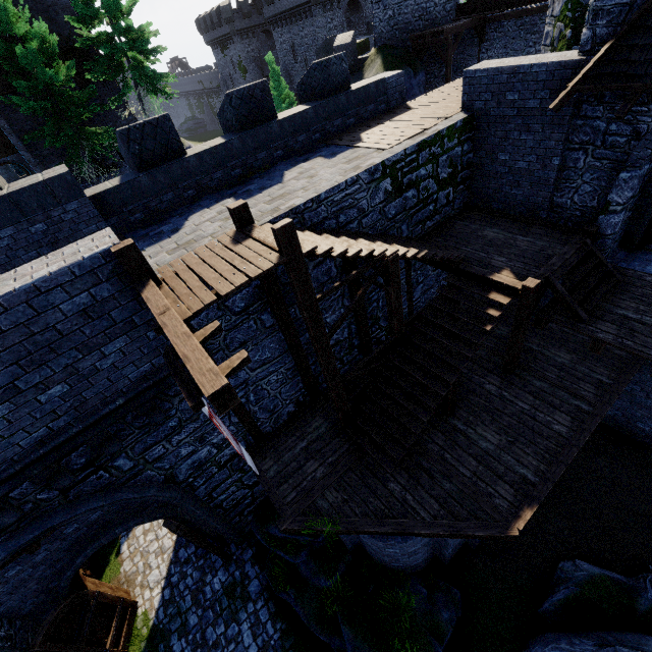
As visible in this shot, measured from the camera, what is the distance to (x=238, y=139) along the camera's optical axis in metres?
9.16

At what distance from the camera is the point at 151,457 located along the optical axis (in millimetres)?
7820

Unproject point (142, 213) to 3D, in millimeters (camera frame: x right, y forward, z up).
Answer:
(-4799, 8508, 2938)

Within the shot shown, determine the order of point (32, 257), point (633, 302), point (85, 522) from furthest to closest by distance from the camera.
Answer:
point (85, 522), point (633, 302), point (32, 257)

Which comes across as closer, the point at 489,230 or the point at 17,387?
the point at 17,387

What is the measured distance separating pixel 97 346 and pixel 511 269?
369 inches

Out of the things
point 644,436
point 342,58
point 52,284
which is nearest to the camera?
point 52,284

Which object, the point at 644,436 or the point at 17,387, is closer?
the point at 17,387

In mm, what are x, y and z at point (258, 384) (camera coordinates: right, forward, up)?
(-1849, 8898, -1599)

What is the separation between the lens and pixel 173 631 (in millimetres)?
10320

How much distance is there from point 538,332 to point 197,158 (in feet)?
38.1

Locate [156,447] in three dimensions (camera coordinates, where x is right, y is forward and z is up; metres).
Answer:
(-4.05, 7.79, -2.91)

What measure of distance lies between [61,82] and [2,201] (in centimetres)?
1858

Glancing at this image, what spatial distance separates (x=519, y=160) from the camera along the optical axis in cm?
934

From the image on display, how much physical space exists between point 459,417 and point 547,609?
5.30 meters

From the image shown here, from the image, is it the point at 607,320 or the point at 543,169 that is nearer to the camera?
the point at 607,320

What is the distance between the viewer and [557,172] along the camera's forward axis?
8.85m

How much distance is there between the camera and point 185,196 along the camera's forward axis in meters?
8.97

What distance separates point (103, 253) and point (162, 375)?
2.54m

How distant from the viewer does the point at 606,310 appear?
26.0 feet

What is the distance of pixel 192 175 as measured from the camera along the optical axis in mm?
8836

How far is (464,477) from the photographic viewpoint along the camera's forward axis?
8008 millimetres

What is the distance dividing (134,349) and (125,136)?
5.51 m
